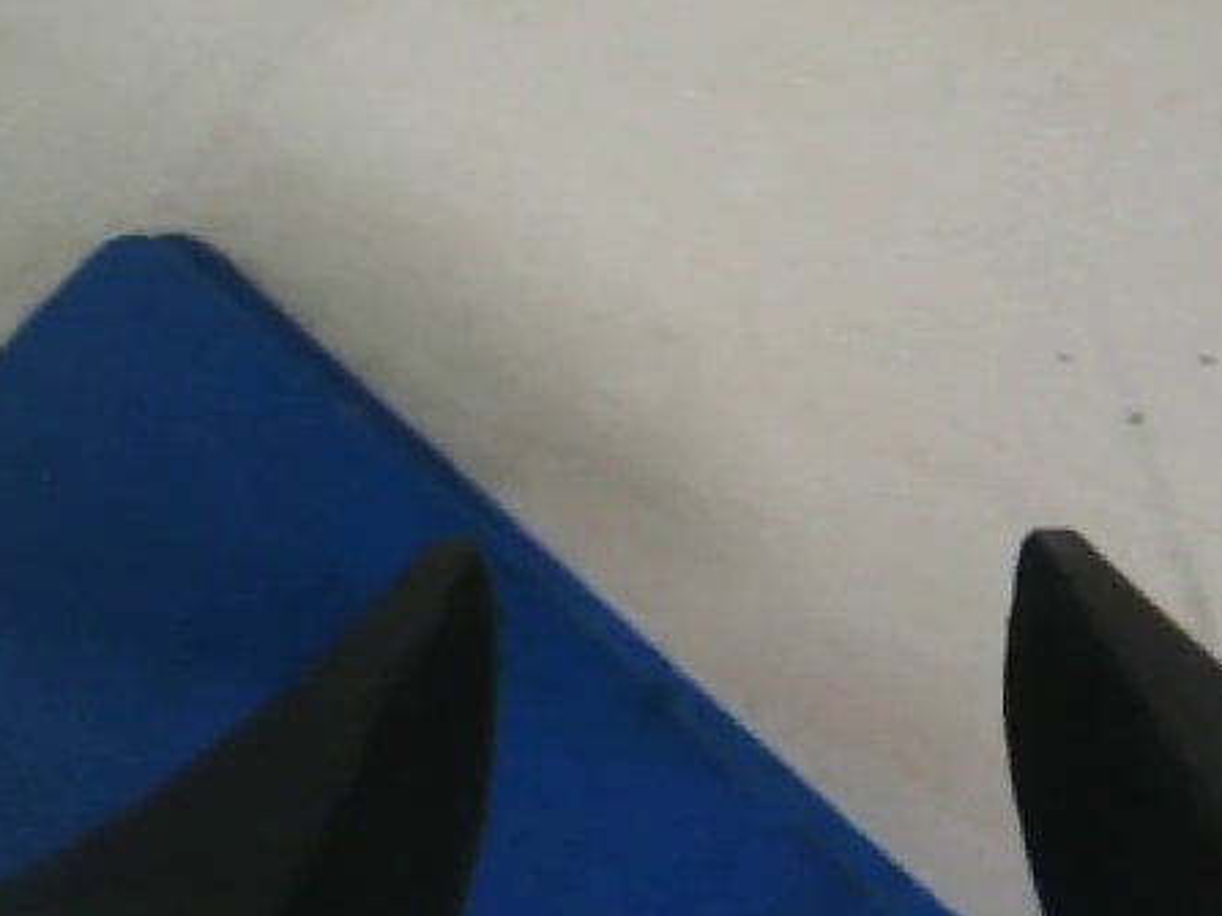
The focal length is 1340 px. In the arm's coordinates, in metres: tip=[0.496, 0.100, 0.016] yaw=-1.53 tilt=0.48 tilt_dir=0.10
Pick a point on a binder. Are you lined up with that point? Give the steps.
Binder: at (135, 548)
Going straight down, the gripper lands at: (752, 598)
Gap right in the image ≈ -0.062 m
Gap up in the image ≈ 0.005 m
Image right, in the arm's axes = (cos(yaw), sin(yaw)) = (cos(-1.53), sin(-1.53)) = (0.041, -0.999)
Image up, in the arm's axes = (-sin(yaw), cos(yaw)) = (0.999, 0.041)
Move = gap right · image right + gap up · image up = -0.062 · (0.041, -0.999) + 0.005 · (0.999, 0.041) = (0.002, 0.062) m
Goal = tip + move = (0.496, 0.100) + (0.002, 0.062) = (0.498, 0.162) m
Distance to move = √(0.002² + 0.062²) = 0.062 m
Lined up (within 0.02 m)? 0.062 ≥ 0.02, so no
